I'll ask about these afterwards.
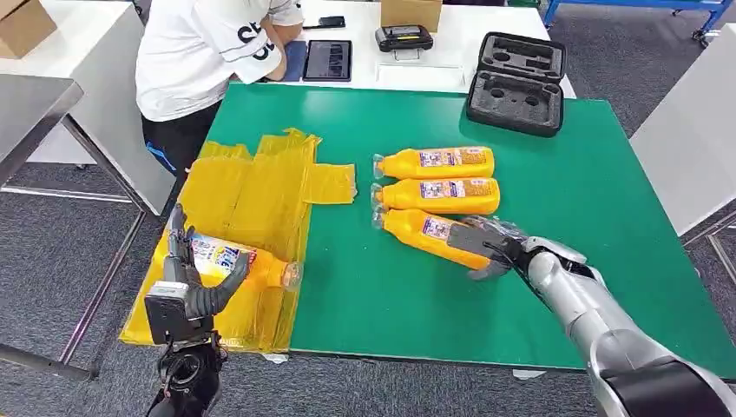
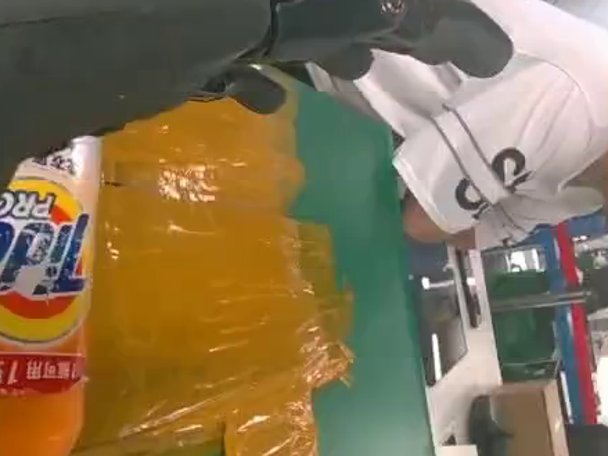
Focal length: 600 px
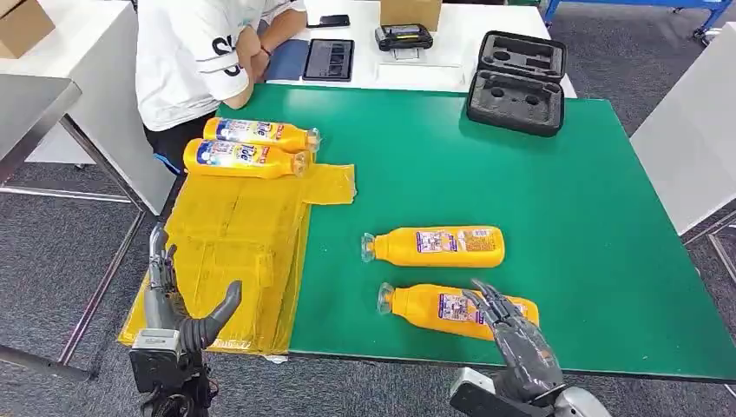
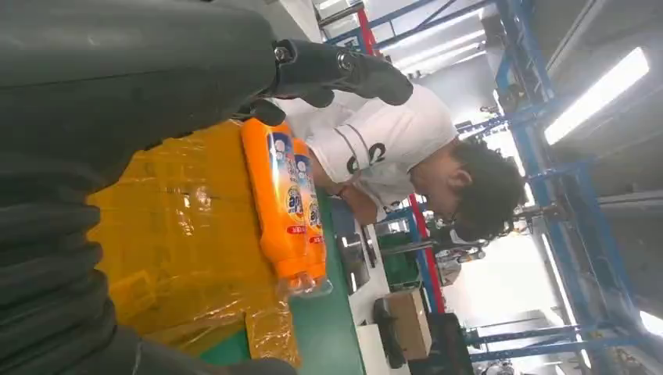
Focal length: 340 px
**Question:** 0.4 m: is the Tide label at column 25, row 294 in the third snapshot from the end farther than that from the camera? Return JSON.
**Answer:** {"value": false}

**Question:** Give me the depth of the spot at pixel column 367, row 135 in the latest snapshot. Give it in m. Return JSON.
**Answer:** {"value_m": 0.808}

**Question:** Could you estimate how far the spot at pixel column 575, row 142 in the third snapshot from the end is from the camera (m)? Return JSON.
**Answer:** {"value_m": 0.721}

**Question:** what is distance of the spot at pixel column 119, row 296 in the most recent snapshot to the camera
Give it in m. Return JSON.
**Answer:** {"value_m": 0.284}

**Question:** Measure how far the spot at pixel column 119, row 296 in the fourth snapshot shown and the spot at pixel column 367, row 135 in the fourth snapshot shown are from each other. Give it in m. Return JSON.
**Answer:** {"value_m": 0.626}

